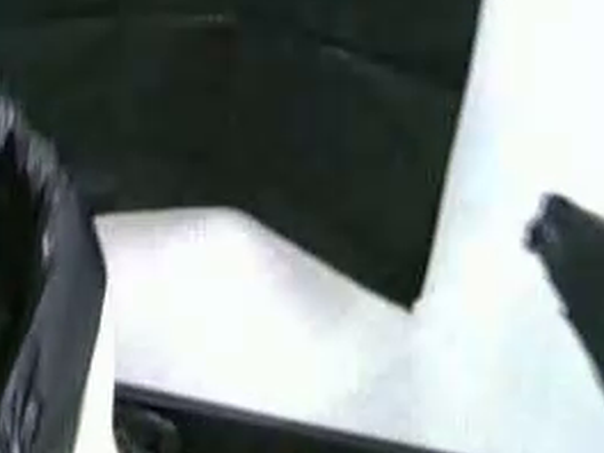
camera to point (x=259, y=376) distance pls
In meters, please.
0.608
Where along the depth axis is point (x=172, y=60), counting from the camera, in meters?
0.449
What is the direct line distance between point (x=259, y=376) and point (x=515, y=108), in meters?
0.252
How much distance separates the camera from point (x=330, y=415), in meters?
0.622
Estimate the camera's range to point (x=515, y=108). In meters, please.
0.487
